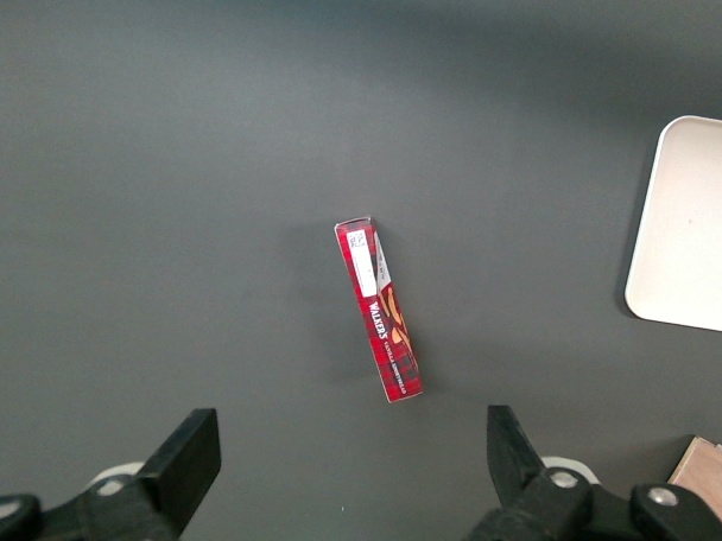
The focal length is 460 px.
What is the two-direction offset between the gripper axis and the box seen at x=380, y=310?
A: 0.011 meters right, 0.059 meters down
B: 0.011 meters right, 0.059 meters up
A

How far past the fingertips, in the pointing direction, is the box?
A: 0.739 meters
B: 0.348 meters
B

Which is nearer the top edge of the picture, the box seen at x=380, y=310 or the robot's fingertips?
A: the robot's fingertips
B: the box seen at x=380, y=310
B

